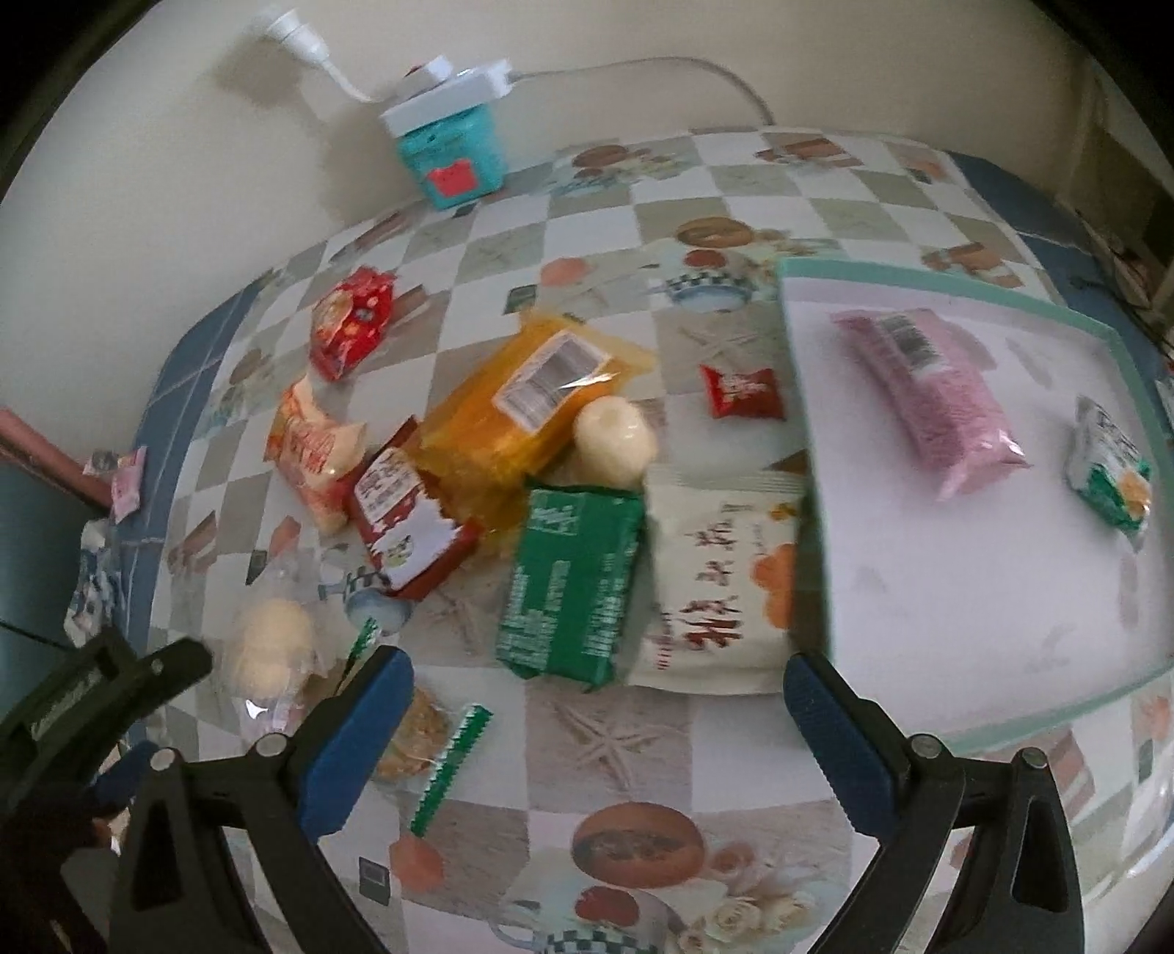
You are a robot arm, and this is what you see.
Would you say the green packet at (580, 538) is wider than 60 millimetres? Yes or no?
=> no
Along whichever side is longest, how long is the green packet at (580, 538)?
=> 70 millimetres
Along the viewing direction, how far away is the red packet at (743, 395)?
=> 184 millimetres
